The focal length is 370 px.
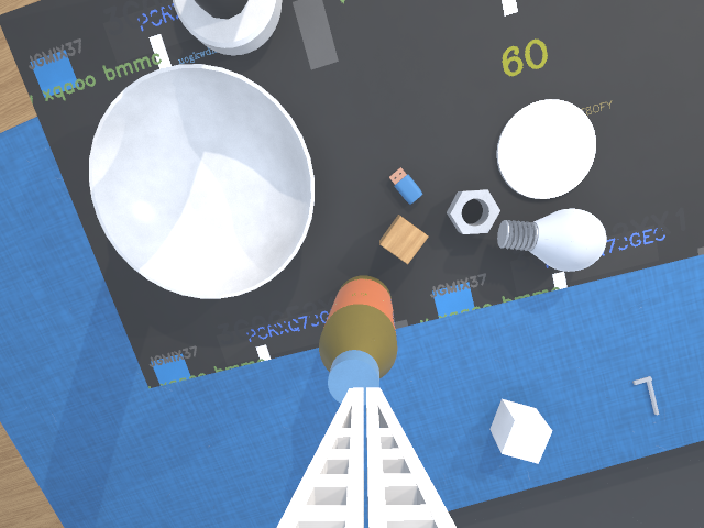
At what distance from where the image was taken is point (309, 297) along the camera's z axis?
1.223ft

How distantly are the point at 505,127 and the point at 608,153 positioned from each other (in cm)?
9.9

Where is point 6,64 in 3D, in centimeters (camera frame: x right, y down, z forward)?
(-111.3, -64.3, 121.4)

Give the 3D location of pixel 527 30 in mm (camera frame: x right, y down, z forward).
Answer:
(153, -202, 313)

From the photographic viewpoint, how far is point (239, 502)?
1.397 feet

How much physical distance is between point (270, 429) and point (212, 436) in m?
0.066

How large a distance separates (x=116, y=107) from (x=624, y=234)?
0.458 metres

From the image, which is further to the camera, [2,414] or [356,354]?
[2,414]

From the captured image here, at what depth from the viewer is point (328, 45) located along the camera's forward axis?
0.327 metres

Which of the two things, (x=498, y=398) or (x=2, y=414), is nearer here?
(x=498, y=398)

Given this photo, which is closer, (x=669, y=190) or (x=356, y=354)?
(x=356, y=354)

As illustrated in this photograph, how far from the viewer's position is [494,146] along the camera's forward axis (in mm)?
333

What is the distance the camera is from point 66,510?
445 mm

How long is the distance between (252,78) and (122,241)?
0.185 meters

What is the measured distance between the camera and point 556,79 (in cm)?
31.9

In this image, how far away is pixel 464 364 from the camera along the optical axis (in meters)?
0.375

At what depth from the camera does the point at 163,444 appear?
16.47 inches
